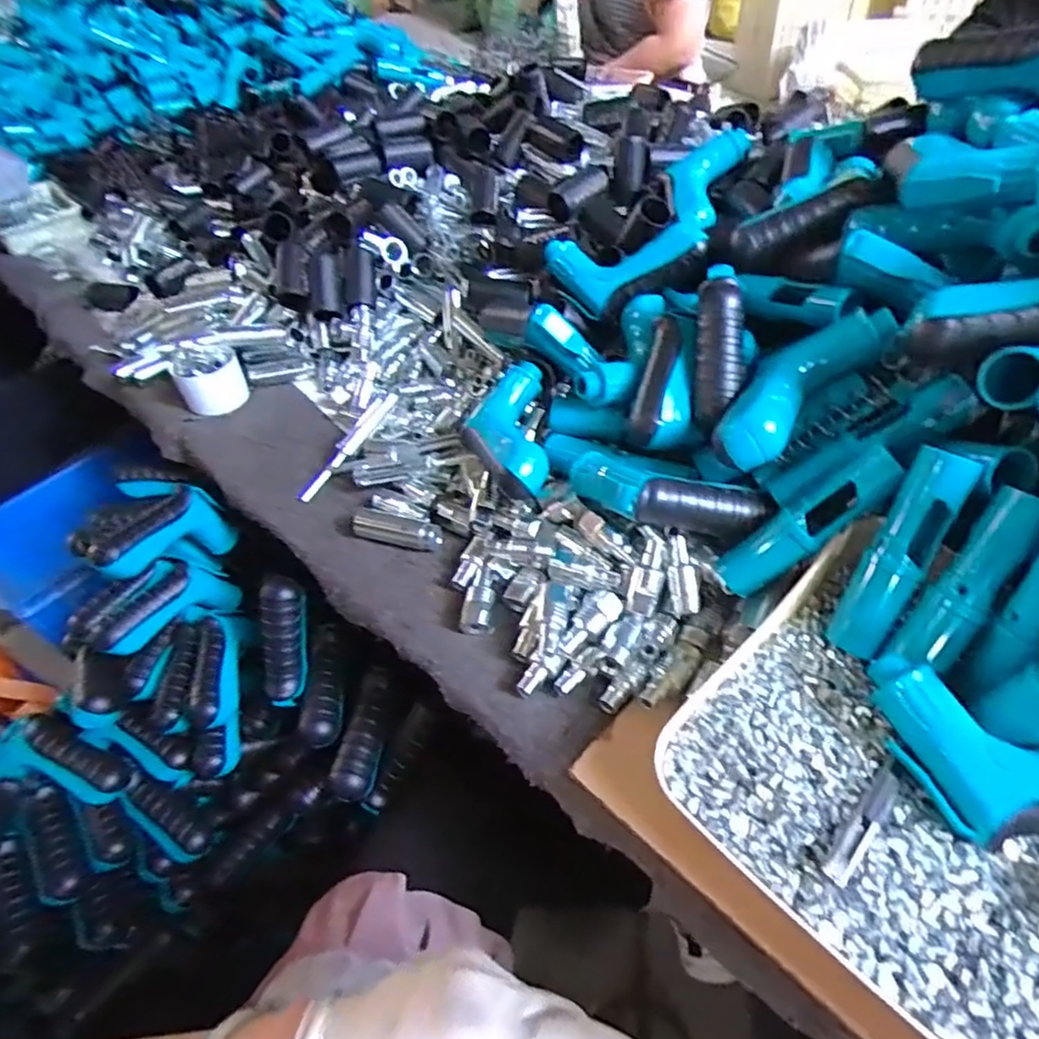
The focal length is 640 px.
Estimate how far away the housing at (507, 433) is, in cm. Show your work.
Endpoints: (520, 361), (531, 505)
Physical span ≈ 11.7 cm
Span in the image = √((531 - 520)² + (505 - 361)²) = 144 px
Distance from the camera = focal length × physical span / span in the image = 640 × 11.7 / 144 = 52.0 cm
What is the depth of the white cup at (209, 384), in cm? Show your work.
Endpoints: (172, 380), (247, 380)
Physical span ≈ 8.0 cm
Span in the image = 247 - 172 = 75 px
Distance from the camera = focal length × physical span / span in the image = 640 × 8.0 / 75 = 68.3 cm
